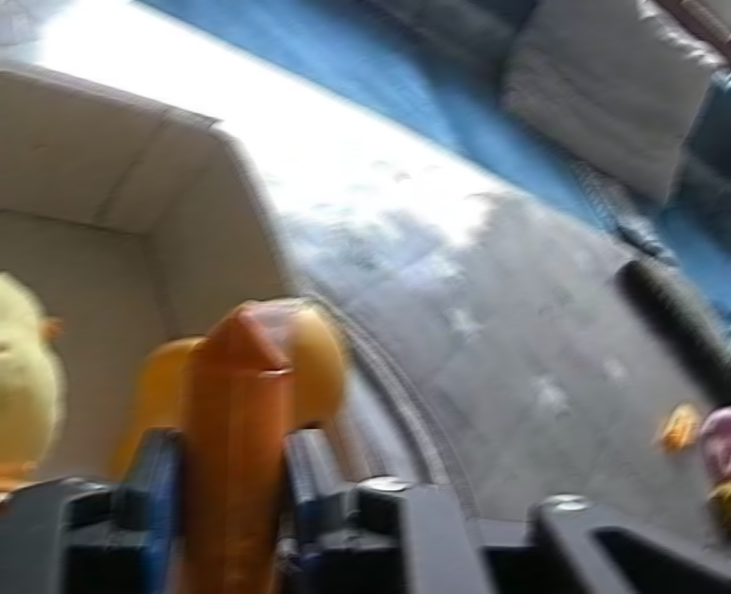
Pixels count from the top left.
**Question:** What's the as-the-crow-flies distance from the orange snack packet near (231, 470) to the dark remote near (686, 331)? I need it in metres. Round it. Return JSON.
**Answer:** {"result_m": 0.65}

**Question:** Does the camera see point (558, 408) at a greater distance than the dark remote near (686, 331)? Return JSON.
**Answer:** {"result": false}

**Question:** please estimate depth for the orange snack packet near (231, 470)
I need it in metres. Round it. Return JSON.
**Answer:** {"result_m": 0.13}

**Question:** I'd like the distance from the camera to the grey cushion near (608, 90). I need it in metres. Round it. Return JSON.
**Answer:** {"result_m": 2.00}

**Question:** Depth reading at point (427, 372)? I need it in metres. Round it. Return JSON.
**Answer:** {"result_m": 0.44}

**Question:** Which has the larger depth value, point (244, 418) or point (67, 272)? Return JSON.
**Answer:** {"result": "point (67, 272)"}

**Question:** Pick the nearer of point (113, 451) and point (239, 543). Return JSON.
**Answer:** {"result": "point (239, 543)"}

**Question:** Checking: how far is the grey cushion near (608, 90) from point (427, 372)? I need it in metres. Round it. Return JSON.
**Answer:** {"result_m": 1.76}

